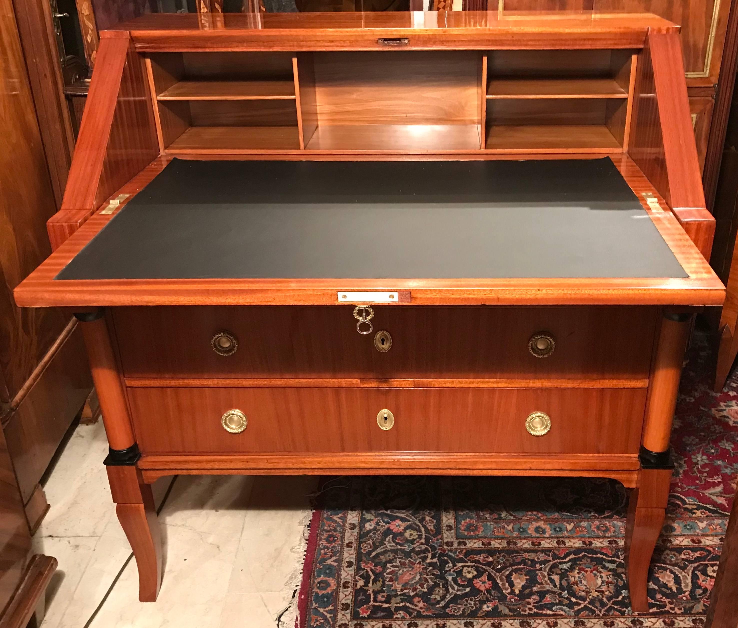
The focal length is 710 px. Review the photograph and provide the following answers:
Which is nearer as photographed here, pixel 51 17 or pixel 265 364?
pixel 265 364

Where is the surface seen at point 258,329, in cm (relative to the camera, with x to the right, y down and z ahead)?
(-21, 3, 135)

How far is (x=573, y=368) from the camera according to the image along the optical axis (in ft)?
4.42

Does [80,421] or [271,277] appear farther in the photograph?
[80,421]

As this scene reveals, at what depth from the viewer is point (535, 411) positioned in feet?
4.62

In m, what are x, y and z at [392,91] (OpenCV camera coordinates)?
(0.06, -0.57, 1.83)

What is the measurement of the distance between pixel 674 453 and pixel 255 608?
125 centimetres

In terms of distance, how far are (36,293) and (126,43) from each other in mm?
706

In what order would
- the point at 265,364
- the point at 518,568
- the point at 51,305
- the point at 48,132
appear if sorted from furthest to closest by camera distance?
1. the point at 48,132
2. the point at 518,568
3. the point at 265,364
4. the point at 51,305

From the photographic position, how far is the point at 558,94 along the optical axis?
1636mm

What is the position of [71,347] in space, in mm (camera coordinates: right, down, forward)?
(-924, 104, 2221)

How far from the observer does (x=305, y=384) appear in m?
1.40

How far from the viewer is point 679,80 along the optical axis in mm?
1459

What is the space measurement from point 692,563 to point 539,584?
386 mm

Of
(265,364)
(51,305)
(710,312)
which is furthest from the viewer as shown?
(710,312)

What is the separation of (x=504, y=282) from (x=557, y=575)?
0.92 m

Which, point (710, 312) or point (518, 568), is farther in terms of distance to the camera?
point (710, 312)

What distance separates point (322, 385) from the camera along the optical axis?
4.59 feet

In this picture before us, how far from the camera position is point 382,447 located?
1.47 metres

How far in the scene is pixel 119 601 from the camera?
5.55 ft

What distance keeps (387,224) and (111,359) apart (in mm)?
588

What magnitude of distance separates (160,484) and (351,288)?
120 cm

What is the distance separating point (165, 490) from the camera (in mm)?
2029
